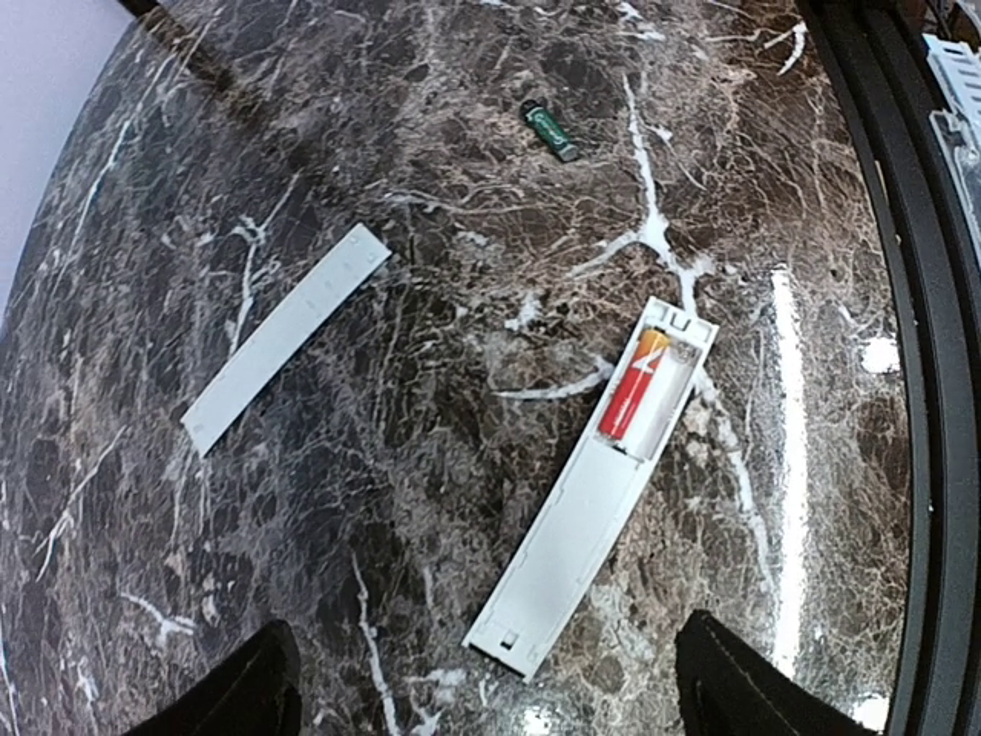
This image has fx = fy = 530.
Is the right half of the image free of the red battery @ (x=652, y=344)?
(A) no (B) yes
-> A
Suppose you stand behind the camera facing the same way. Which shoulder, right or left, is the red battery @ (x=652, y=344) closer to?
(A) right (B) left
-> A
